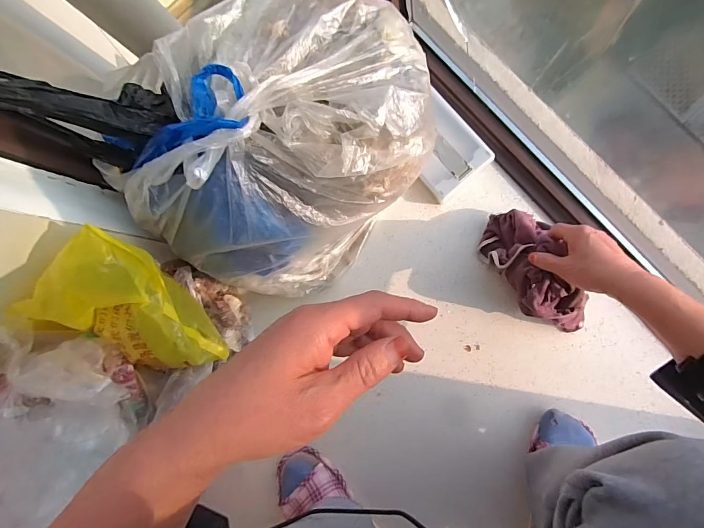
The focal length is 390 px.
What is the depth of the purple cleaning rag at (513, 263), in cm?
54.6
